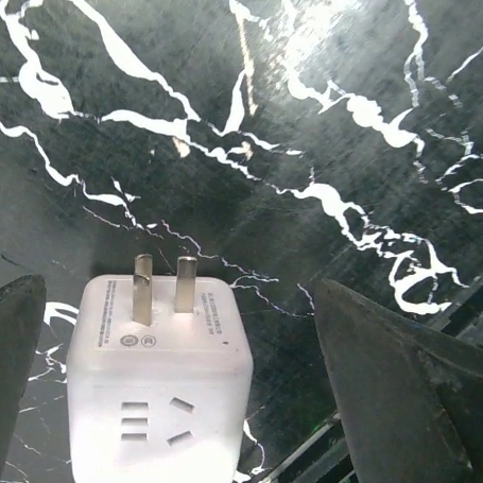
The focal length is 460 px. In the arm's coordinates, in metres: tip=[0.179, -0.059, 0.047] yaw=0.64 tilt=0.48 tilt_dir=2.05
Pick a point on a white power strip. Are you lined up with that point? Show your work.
White power strip: pixel (160, 357)
Going straight down, the gripper lands at: (176, 281)
Gap right in the image ≈ -0.007 m
Gap up in the image ≈ -0.012 m
Image right, in the arm's axes = (cos(yaw), sin(yaw)) = (cos(0.64), sin(0.64)) = (0.802, 0.597)
Image up, in the arm's axes = (-sin(yaw), cos(yaw)) = (-0.597, 0.802)
Move = gap right · image right + gap up · image up = -0.007 · (0.802, 0.597) + (-0.012) · (-0.597, 0.802) = (0.002, -0.014) m
Target = tip + move = (0.179, -0.059) + (0.002, -0.014) = (0.181, -0.073) m
Distance to move = √(0.002² + (-0.014)²) = 0.014 m
Lined up (within 0.02 m)? 0.014 < 0.02, so yes
